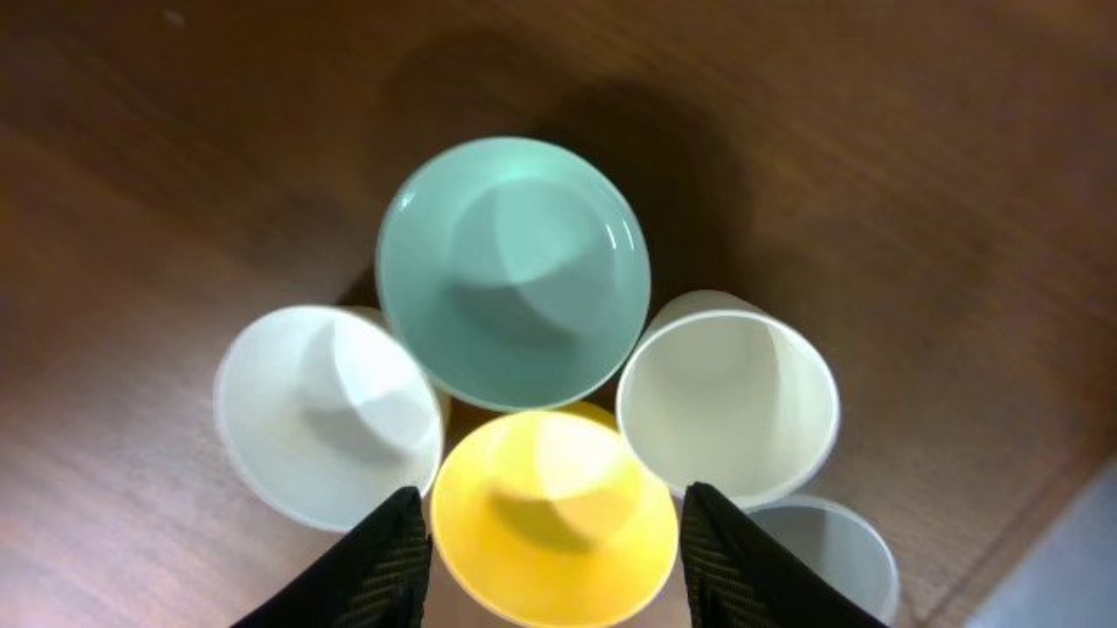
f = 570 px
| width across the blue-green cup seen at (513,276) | 119 mm |
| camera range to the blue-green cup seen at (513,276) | 294 mm |
